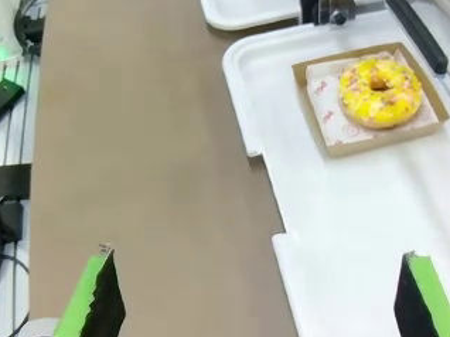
<question>Jaw opening for the yellow donut? Report lengths in cm. Format: JSON</question>
<answer>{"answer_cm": 9.3}</answer>
<question>How much is the distance from the cardboard box located at (x=368, y=138) to the yellow donut located at (x=381, y=95)? Report lengths in cm. Format: JSON</question>
<answer>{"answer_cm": 4.9}</answer>
<question>Need depth of the yellow donut from the camera. Report lengths in cm. Format: JSON</question>
<answer>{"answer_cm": 55.2}</answer>
<question>Estimate the camera's range to the cardboard box located at (x=368, y=138). Report lengths in cm. Format: JSON</question>
<answer>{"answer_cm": 54.9}</answer>
